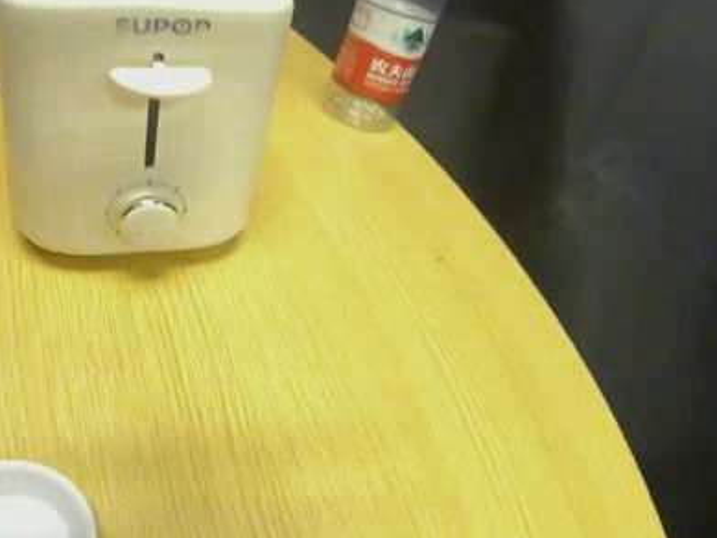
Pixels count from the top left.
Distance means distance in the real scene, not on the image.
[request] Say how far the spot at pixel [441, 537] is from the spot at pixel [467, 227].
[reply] 25.0 centimetres.
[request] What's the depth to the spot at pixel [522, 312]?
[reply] 37.2 centimetres.
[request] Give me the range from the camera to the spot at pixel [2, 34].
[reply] 18.9 centimetres.
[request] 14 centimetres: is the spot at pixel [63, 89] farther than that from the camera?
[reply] Yes.
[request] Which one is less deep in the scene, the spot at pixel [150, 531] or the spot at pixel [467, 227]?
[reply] The spot at pixel [150, 531].
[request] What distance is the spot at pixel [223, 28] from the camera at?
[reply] 21.1 centimetres.
